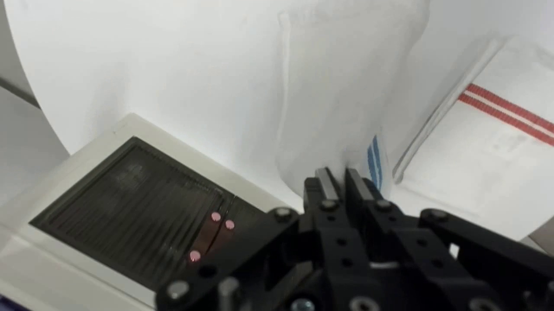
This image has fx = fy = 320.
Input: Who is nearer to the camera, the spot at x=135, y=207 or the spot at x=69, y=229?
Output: the spot at x=69, y=229
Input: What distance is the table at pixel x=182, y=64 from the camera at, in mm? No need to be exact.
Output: about 496 millimetres
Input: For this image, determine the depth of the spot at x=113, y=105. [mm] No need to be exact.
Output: about 571 millimetres
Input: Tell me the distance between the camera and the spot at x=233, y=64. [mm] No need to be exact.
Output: about 475 millimetres
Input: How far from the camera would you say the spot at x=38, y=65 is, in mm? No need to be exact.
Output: about 565 millimetres
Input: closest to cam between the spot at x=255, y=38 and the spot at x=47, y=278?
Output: the spot at x=47, y=278
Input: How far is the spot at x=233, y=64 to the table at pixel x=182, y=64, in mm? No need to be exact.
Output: about 85 millimetres
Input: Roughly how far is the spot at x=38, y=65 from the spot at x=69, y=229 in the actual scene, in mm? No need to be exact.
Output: about 361 millimetres
